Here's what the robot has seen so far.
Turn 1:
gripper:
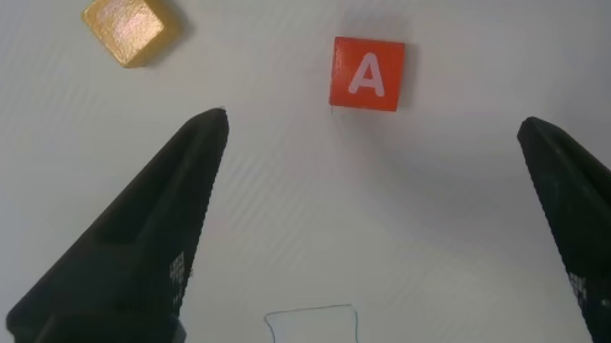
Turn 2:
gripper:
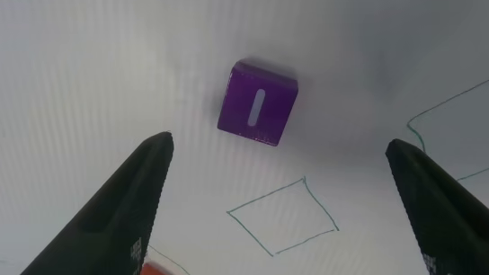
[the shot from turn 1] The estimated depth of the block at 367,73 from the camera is 17.0 cm.
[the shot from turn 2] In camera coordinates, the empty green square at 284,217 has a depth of 17.8 cm.
